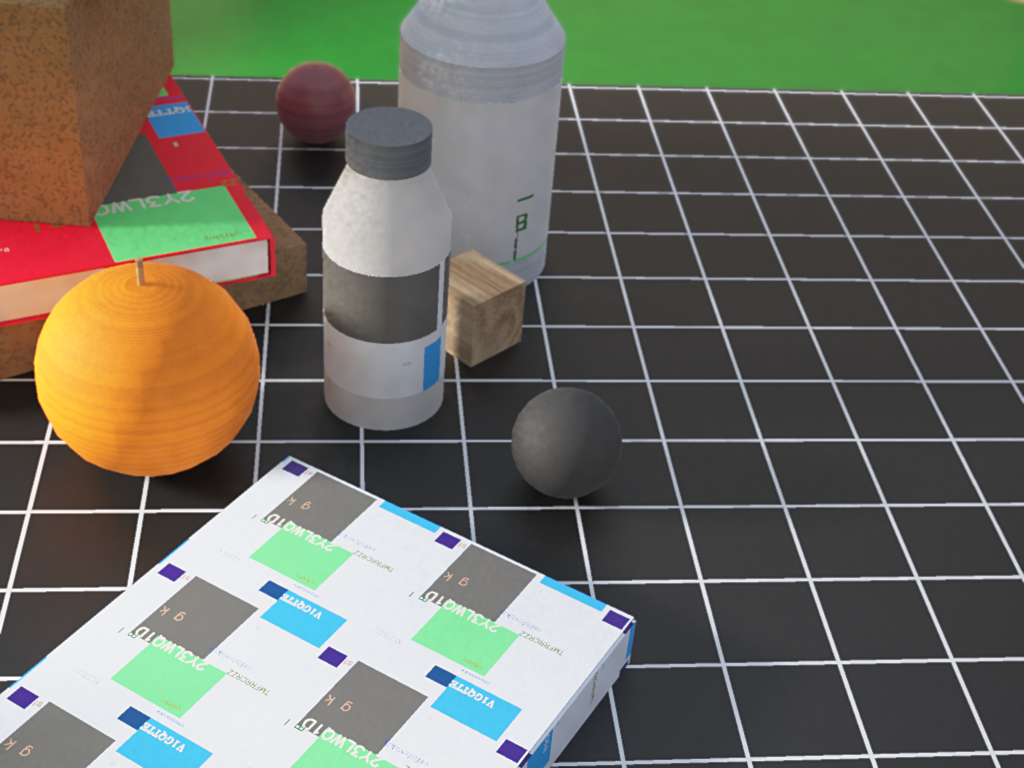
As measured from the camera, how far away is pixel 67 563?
1.653ft

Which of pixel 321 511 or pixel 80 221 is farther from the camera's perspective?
pixel 80 221

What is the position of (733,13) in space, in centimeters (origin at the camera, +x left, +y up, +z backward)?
(-41.5, 69.4, -282.9)

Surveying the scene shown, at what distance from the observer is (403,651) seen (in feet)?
1.493

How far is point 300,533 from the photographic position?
494 mm

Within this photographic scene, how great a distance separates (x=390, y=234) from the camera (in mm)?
523

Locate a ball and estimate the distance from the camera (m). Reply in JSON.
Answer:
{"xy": [315, 102], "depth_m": 0.724}

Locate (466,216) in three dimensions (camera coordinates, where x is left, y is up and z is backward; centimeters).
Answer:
(1.9, 7.0, -62.7)

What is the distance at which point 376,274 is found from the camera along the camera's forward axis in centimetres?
53.1

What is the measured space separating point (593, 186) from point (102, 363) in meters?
0.309

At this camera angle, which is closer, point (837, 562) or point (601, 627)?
point (601, 627)

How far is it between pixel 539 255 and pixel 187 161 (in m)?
0.156

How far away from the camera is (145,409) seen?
49.9cm

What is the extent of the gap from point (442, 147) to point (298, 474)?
0.537 ft

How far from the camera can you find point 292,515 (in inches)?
19.71

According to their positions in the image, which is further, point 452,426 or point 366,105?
point 366,105

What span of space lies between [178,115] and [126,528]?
0.749ft

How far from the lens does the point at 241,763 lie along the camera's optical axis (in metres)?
0.418
